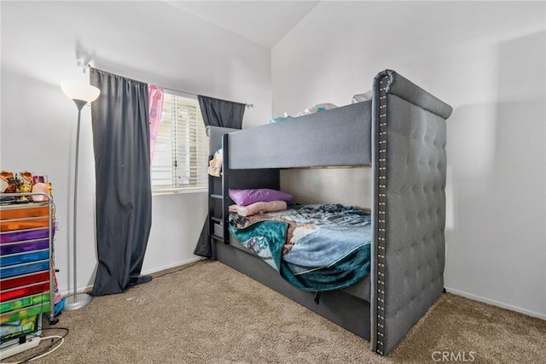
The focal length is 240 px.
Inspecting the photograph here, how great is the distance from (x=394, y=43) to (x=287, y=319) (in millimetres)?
2487

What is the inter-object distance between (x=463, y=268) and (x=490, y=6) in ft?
6.38

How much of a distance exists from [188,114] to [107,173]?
3.62 ft

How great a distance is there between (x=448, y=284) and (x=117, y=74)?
3.41 m

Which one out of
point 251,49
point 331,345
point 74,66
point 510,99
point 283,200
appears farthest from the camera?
point 251,49

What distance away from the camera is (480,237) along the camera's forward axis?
1.83 m

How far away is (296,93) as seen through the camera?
10.4 ft

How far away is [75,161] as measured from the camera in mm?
1949

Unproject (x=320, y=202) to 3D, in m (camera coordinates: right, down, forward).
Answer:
(0.56, 0.25, 2.88)

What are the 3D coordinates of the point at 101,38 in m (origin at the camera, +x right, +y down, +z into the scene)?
(-1.53, -1.28, 2.17)

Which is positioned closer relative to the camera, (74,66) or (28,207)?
(28,207)

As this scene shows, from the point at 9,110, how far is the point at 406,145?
2733 millimetres

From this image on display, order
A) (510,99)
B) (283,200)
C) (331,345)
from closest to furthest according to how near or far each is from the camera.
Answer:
(331,345), (510,99), (283,200)

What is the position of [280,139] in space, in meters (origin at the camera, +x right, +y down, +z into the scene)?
(0.06, -0.33, 1.88)

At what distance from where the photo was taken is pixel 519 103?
5.43 feet

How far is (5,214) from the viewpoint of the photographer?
4.59 ft

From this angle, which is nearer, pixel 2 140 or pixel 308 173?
pixel 2 140

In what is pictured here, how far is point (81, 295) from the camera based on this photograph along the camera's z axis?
1.97 meters

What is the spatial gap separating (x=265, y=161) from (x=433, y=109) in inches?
49.0

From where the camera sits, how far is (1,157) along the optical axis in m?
1.77

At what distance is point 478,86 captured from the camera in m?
1.81

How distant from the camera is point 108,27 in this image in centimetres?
220

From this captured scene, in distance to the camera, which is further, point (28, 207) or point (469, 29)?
point (469, 29)
